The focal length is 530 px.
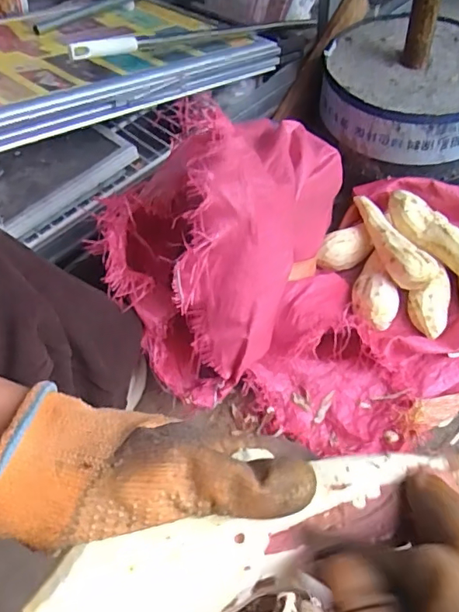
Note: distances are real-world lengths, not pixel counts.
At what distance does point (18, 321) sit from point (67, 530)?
186 mm

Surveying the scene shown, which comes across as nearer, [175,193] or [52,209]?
[175,193]

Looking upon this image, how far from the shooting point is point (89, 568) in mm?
253

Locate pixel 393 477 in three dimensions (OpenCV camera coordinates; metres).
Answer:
(0.089, 0.093, 0.288)

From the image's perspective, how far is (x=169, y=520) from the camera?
262 millimetres

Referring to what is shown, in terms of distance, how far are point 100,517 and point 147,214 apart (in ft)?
1.412

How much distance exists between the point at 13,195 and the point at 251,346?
19.07 inches

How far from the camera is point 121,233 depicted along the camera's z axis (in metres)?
0.662

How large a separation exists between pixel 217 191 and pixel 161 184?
16.7 centimetres

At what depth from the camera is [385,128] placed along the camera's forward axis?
0.901m

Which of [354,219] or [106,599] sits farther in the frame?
[354,219]

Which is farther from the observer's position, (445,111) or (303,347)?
(445,111)

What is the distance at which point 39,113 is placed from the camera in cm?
74.5

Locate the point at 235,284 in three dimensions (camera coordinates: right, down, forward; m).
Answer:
(0.007, -0.026, 0.612)

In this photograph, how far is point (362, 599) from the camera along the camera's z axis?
23.2 centimetres

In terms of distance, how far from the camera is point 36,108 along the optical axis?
74.1 cm

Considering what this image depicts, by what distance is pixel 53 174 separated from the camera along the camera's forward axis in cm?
89.9

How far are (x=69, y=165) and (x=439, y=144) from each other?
645 millimetres

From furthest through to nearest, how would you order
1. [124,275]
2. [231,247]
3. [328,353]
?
[328,353], [124,275], [231,247]

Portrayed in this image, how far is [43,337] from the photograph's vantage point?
41.7 cm

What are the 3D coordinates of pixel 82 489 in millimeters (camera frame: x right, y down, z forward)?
(-71, 89, 259)

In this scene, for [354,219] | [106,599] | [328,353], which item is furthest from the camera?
[354,219]

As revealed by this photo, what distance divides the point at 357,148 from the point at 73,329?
0.685 meters
